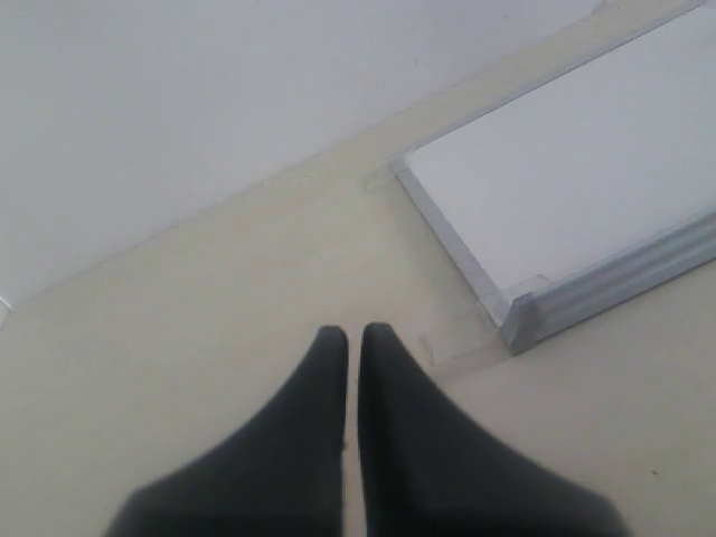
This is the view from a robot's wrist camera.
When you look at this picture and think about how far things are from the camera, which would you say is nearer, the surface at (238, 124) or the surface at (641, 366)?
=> The surface at (641, 366).
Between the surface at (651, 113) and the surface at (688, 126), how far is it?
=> roughly 3.9 cm
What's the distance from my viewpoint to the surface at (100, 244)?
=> Maybe 69.0 cm.
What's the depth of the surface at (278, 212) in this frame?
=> 61.1 cm.
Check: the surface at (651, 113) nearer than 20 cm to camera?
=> no
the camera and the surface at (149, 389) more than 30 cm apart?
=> yes
